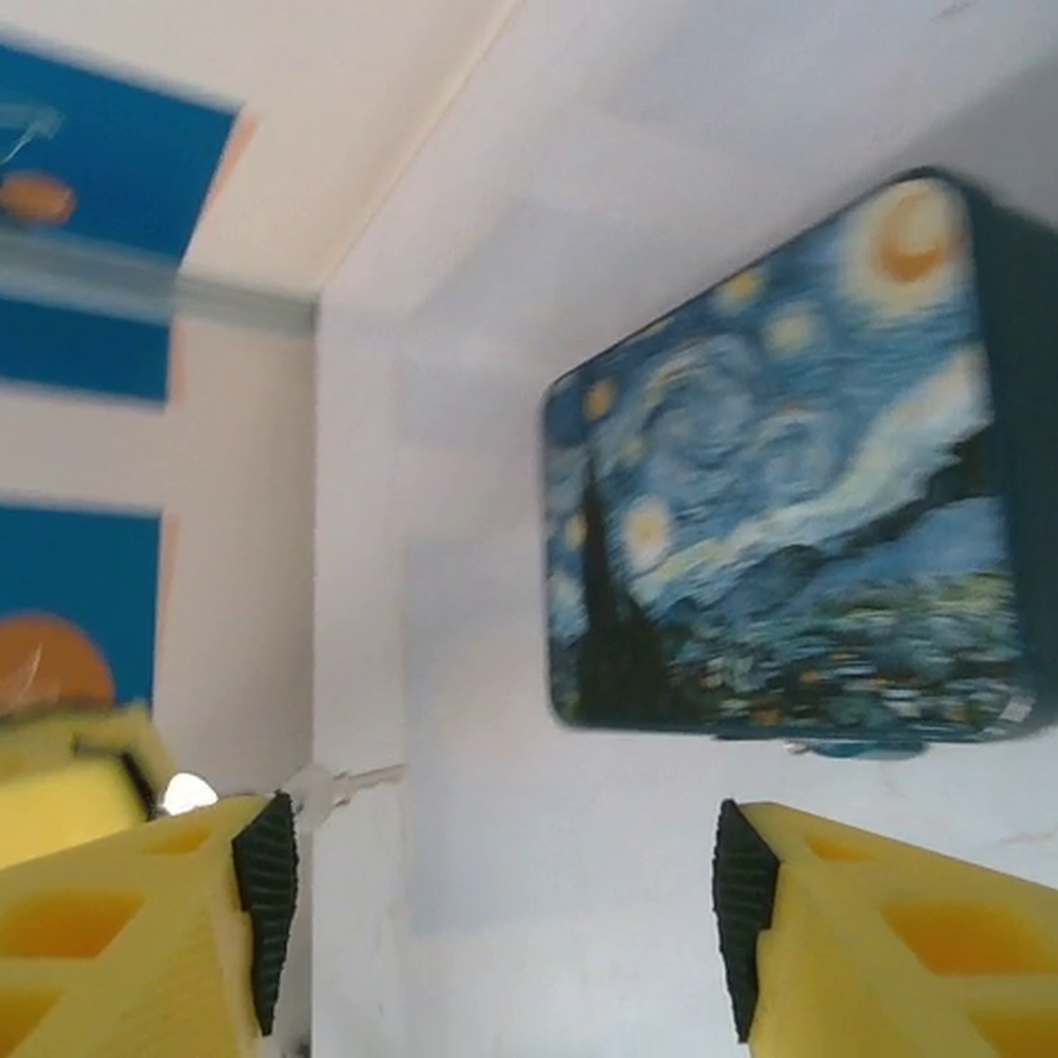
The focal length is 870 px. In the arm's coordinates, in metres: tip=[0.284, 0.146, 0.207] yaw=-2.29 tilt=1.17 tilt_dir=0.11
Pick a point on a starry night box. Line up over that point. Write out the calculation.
Starry night box: at (807, 486)
Going straight down, the gripper lands: right of the image
Gap right in the image: about -0.059 m
Gap up in the image: about 0.068 m
Image right, in the arm's axes = (cos(yaw), sin(yaw)) = (cos(-2.29), sin(-2.29)) = (-0.659, -0.752)
Image up, in the arm's axes = (-sin(yaw), cos(yaw)) = (0.752, -0.659)
Move = gap right * image right + gap up * image up = -0.059 * (-0.659, -0.752) + 0.068 * (0.752, -0.659) = (0.090, 0.000) m
Goal = tip + move = (0.284, 0.146) + (0.090, 0.000) = (0.374, 0.146) m
Length of the move = sqrt(0.090^2 + 0.000^2) = 0.090 m
Lined up already (within 0.02 m)? 0.090 >= 0.02, so no
